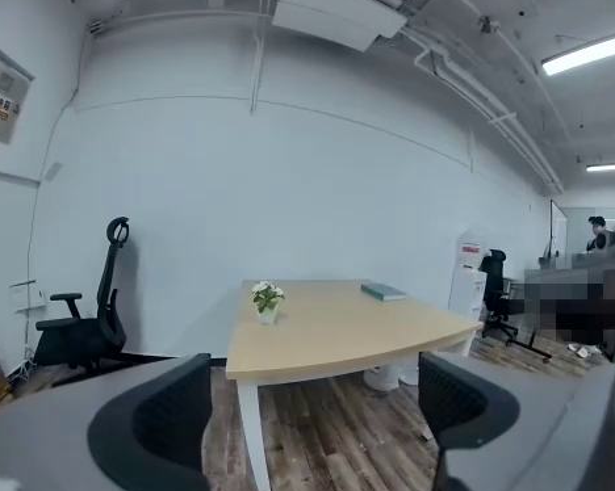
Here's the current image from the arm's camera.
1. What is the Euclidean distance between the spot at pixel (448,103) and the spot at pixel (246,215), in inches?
Somewhere around 108.0 inches.
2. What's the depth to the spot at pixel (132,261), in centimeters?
About 114.4 centimeters from the camera.
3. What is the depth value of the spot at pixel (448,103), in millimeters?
Depth: 1891 millimeters.
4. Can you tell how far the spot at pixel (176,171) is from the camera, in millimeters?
About 1206 millimeters from the camera.
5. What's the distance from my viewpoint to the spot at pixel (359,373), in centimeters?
Roughly 136.3 centimeters.
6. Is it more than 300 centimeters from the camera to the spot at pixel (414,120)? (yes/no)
no
